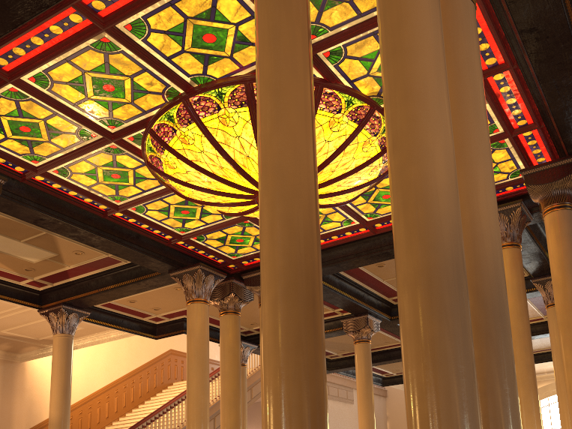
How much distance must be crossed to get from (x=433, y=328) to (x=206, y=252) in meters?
7.89

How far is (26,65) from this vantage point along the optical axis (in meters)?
6.55

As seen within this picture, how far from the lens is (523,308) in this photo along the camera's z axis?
834 cm

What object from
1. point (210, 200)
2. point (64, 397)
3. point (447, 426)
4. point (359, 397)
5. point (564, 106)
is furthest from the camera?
point (359, 397)

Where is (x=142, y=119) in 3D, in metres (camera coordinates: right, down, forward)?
(-1.52, -0.96, 7.39)

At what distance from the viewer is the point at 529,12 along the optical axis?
18.5 feet

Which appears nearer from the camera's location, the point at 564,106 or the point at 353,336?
the point at 564,106

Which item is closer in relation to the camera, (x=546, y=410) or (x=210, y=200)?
(x=210, y=200)

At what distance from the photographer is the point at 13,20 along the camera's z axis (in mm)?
5644

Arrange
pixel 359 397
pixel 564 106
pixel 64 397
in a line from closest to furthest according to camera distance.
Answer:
1. pixel 564 106
2. pixel 64 397
3. pixel 359 397

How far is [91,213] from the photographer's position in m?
9.24

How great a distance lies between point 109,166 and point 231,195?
62.1 inches

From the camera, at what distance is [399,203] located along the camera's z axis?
3.33m

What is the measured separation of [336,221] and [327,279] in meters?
2.16

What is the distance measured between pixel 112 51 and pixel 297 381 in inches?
165

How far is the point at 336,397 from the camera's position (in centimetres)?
2250

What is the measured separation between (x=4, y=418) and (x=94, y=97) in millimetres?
11968

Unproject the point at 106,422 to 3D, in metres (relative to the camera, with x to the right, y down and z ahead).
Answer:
(-5.15, 5.97, 18.51)

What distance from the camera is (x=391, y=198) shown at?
3.42 meters

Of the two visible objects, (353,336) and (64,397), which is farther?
(353,336)

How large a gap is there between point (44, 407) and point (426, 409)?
16351mm

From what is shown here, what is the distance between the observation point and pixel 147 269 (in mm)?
11002

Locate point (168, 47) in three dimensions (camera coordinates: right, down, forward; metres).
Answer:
(-1.06, -1.45, 6.39)
